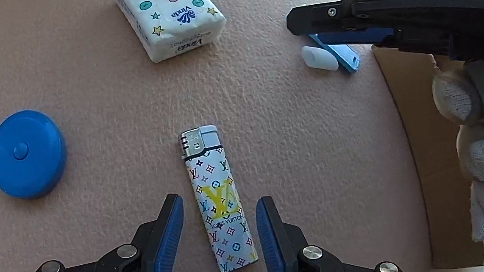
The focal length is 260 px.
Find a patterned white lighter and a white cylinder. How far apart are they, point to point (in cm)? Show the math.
Patterned white lighter: at (218, 199), depth ~ 13.4 cm
White cylinder: at (319, 57), depth ~ 19.3 cm
Difference across the image ~ 12.5 cm
Depth difference = 19.3 - 13.4 = 5.9 cm
Total distance = sqrt(difference across the image**2 + depth difference**2) = sqrt(12.5**2 + 5.9**2) = 13.8 cm
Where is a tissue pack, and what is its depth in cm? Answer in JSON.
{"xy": [168, 10], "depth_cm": 14.8}
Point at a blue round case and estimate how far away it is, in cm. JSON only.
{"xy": [26, 154], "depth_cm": 11.1}
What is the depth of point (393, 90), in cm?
22.0
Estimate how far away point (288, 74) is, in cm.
19.1
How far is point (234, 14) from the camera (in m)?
0.200
